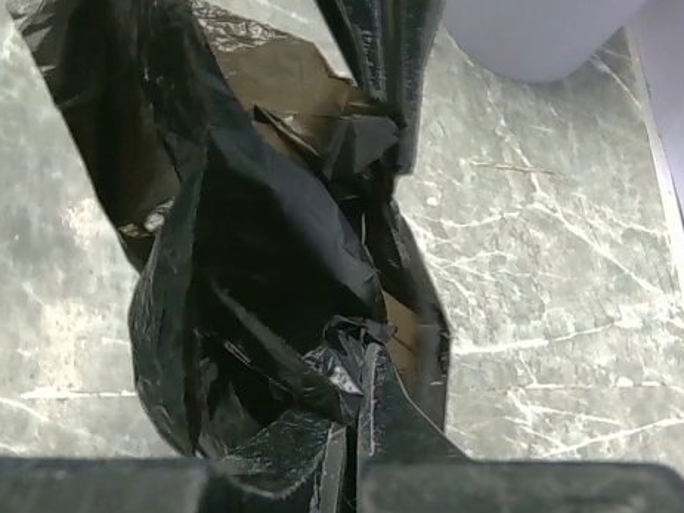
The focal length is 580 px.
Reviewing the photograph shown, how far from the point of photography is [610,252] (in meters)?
0.58

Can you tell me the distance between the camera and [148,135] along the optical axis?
15.6 centimetres

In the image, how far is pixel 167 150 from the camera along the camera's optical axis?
0.500ft

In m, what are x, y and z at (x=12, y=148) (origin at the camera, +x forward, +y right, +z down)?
(0.504, -0.271, -0.088)

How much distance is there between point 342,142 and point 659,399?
0.51 m

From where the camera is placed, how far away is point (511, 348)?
1.712 ft

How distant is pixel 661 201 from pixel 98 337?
576mm

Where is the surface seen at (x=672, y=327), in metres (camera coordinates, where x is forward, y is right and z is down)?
(0.563, 0.337, 0.072)

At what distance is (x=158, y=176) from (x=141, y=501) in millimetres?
136

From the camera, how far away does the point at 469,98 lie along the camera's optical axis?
0.61 metres

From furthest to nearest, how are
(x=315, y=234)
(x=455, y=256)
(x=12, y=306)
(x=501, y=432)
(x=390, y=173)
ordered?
(x=455, y=256), (x=501, y=432), (x=12, y=306), (x=390, y=173), (x=315, y=234)

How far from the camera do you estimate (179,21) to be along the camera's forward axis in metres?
0.14

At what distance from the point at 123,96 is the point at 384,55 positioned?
0.226 ft

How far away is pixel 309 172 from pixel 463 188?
44.0 cm

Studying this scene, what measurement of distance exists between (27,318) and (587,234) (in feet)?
1.68

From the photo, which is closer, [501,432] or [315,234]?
[315,234]

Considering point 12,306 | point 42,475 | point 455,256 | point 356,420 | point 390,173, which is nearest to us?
point 42,475

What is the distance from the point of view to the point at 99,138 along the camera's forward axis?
15.9 centimetres

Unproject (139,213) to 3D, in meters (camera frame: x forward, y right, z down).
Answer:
(0.165, -0.055, -0.012)

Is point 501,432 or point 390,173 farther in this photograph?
point 501,432

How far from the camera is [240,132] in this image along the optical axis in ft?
0.44

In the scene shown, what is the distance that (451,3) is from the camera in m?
0.62

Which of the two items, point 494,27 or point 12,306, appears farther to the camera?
point 494,27
